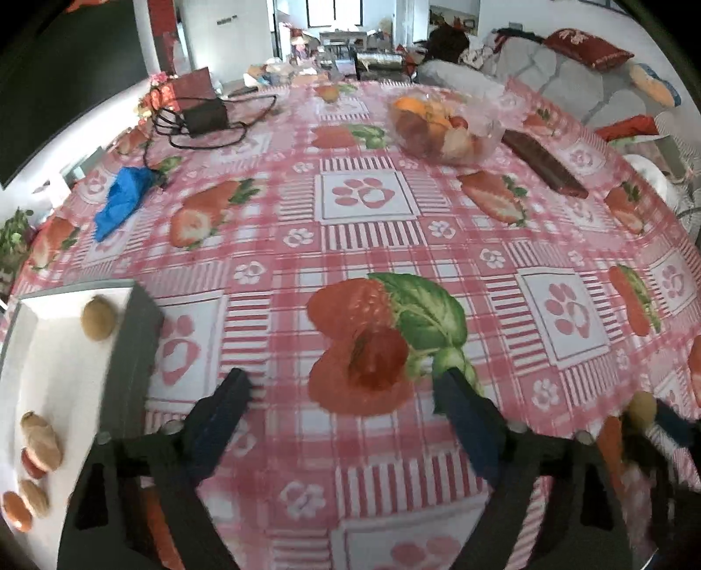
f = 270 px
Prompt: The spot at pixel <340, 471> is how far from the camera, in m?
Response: About 0.097 meters from the camera.

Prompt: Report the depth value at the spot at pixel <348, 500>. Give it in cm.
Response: 9.0 centimeters.

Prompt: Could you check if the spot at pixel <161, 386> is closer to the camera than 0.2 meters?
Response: yes

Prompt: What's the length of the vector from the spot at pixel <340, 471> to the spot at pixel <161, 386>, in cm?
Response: I get 10.2 centimeters.

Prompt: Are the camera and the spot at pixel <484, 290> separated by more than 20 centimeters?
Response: no

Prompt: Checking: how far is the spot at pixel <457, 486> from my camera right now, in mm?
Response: The spot at pixel <457, 486> sits about 89 millimeters away.

